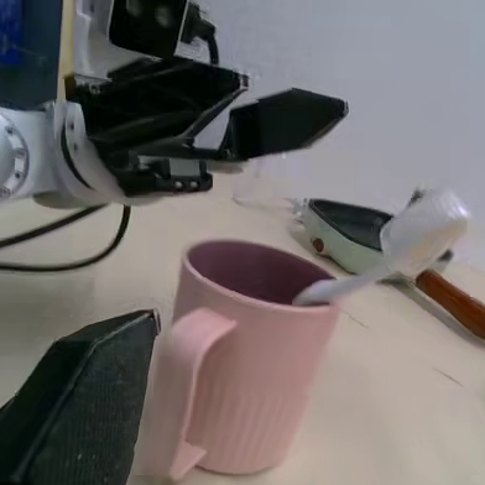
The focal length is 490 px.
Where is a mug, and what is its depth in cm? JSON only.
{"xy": [241, 353], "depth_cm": 20.4}
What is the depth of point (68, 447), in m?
0.06
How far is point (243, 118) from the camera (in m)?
0.25
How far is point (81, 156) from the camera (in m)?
0.24
